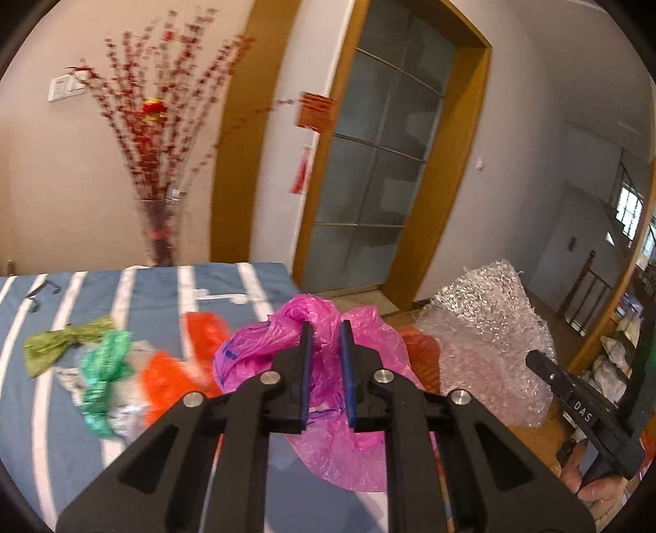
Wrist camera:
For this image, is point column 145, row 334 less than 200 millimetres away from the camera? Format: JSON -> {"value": false}
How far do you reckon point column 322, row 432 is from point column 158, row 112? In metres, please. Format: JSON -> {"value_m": 0.340}
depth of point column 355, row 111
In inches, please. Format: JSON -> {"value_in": 44.8}
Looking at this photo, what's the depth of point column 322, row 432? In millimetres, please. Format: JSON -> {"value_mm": 113}
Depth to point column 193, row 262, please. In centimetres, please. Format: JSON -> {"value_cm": 87.1}
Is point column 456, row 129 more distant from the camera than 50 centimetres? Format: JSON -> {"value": true}
